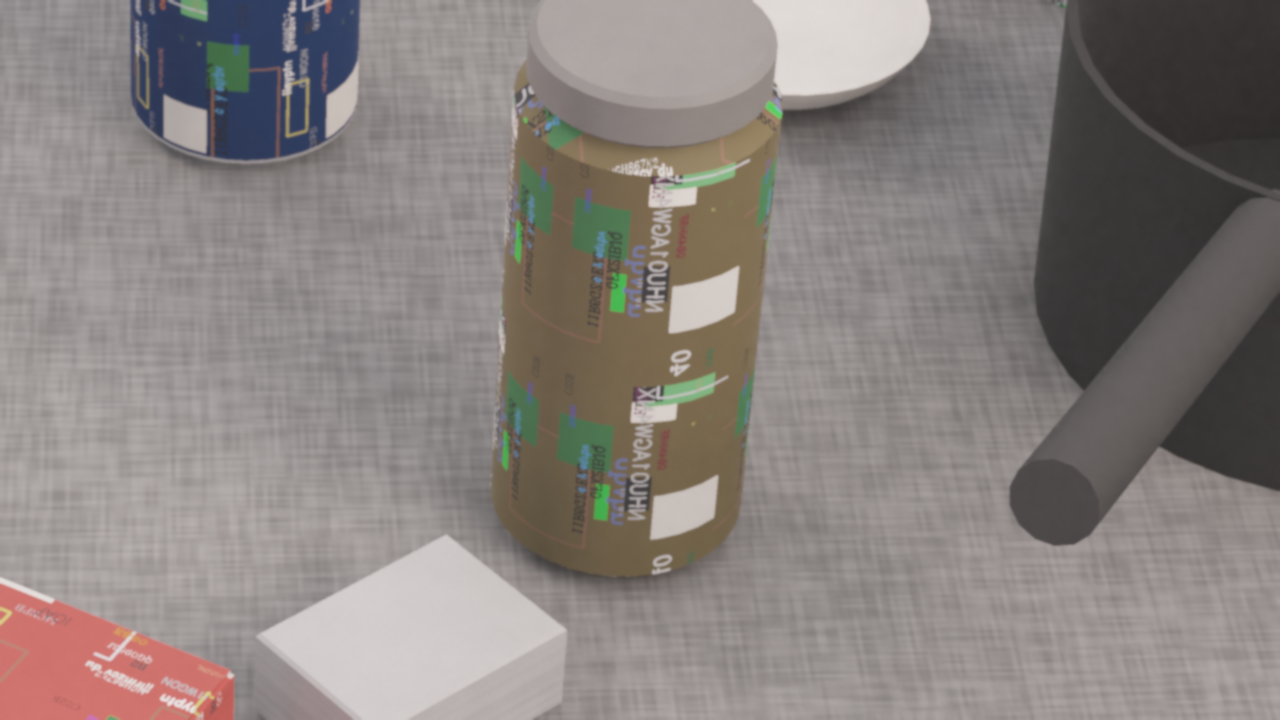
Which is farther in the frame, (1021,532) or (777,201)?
(777,201)

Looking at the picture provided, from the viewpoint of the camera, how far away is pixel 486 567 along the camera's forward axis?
44.21 inches

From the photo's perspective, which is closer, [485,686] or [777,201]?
[485,686]

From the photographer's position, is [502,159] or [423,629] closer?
[423,629]

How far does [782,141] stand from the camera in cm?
132.0

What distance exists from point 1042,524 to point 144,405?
0.955ft

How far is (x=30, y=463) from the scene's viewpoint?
118.4 centimetres

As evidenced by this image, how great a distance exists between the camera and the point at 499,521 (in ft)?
3.864

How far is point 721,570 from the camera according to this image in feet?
3.833

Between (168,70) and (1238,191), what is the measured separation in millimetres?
315

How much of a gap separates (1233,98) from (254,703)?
1.237 ft

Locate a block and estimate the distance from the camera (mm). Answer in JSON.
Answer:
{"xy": [414, 648], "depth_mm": 1098}

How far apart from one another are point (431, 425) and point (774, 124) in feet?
0.532

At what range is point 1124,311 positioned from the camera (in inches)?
47.51

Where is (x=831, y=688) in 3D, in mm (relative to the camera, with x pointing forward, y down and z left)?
(1136, 83, -49)

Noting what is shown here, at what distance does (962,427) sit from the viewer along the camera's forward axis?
122.1 centimetres

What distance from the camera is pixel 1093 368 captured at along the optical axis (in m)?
1.229

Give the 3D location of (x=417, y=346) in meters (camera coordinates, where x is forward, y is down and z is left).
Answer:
(1.233, -0.004, 0.061)
